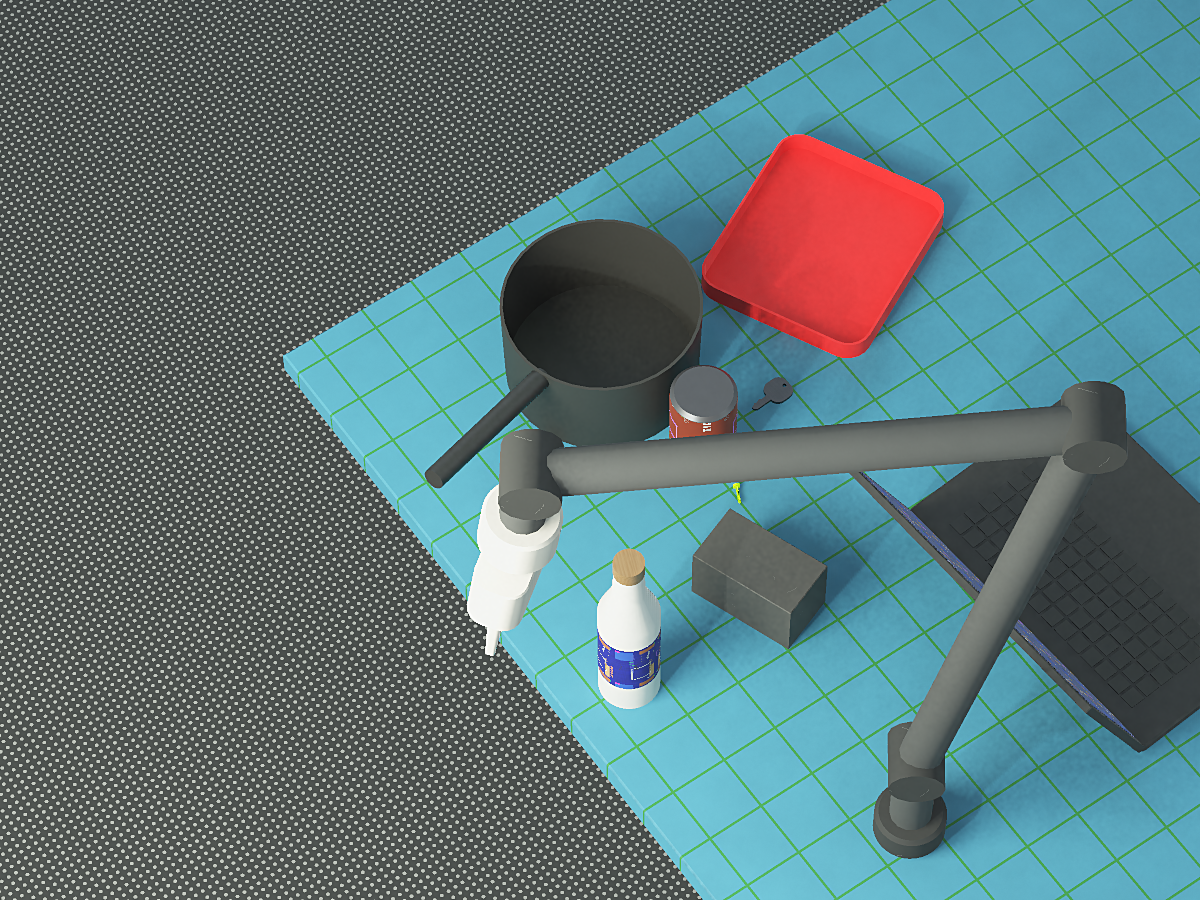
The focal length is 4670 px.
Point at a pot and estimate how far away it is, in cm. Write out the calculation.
Position in the image: (591, 338)
Opposite edges: (503, 342), (668, 410)
Apparent span = √((668 - 503)² + (410 - 342)²) = 178 px
Physical span ≈ 17.9 cm
Distance = focal length × physical span / apparent span = 4670 × 17.9 / 178 = 469.6 cm
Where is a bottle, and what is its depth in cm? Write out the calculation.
Position in the image: (629, 635)
Opposite edges: (597, 629), (660, 629)
Apparent span = 660 - 597 = 63 px
Physical span ≈ 5.9 cm
Distance = focal length × physical span / apparent span = 4670 × 5.9 / 63 = 437.3 cm
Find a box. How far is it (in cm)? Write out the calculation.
Position in the image: (759, 578)
Opposite edges: (702, 544), (816, 612)
Apparent span = √((816 - 702)² + (612 - 544)²) = 133 px
Physical span ≈ 12.9 cm
Distance = focal length × physical span / apparent span = 4670 × 12.9 / 133 = 453.0 cm
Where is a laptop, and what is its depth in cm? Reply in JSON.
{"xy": [1093, 586], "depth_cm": 452.6}
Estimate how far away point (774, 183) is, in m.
4.783
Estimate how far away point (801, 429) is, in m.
3.799
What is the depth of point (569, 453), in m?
3.819
